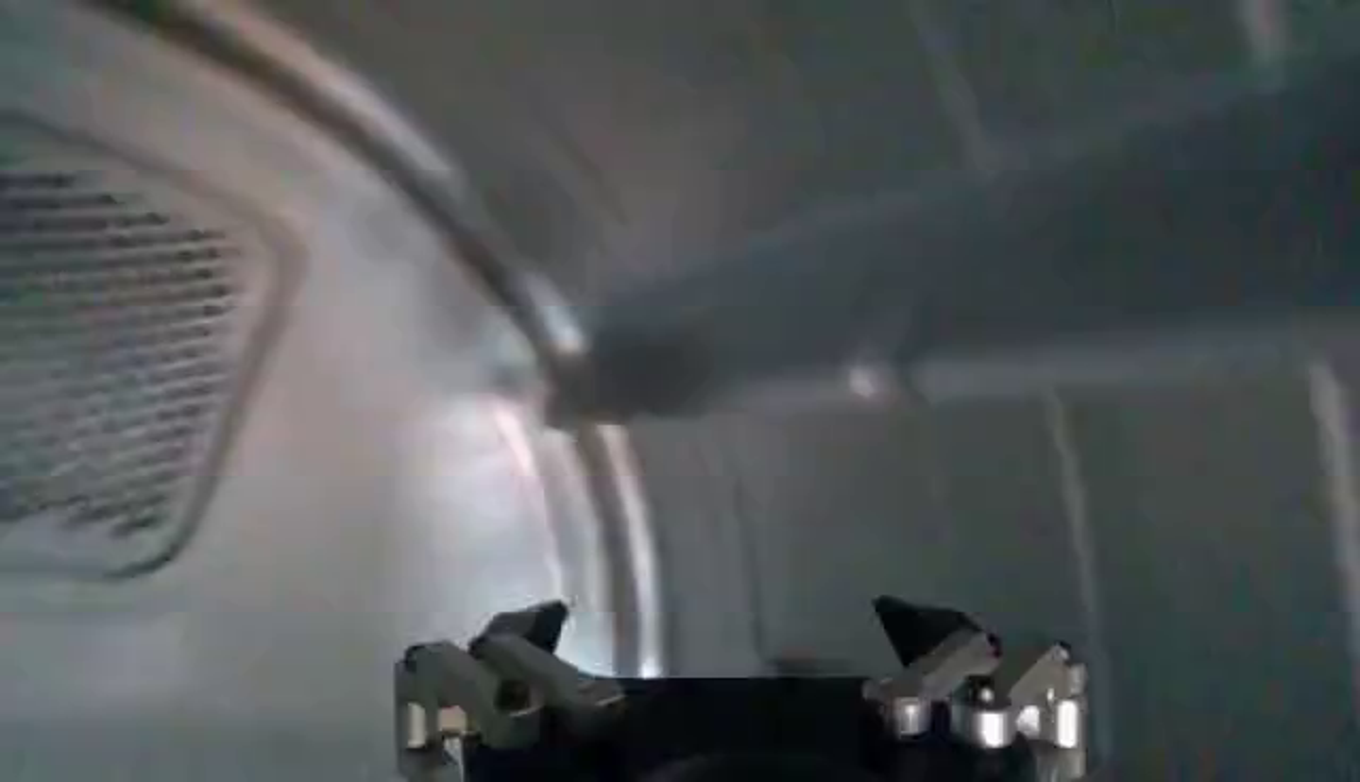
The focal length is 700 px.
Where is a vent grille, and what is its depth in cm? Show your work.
Location: (107, 362)
Edges: (149, 156), (149, 572)
Span in the image = 572 - 156 = 416 px
Actual span ≈ 15.8 cm
Distance = focal length · actual span / span in the image = 700 · 15.8 / 416 = 26.6 cm
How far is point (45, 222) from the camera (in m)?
0.24
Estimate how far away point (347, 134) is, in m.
0.28
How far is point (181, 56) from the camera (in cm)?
25.3
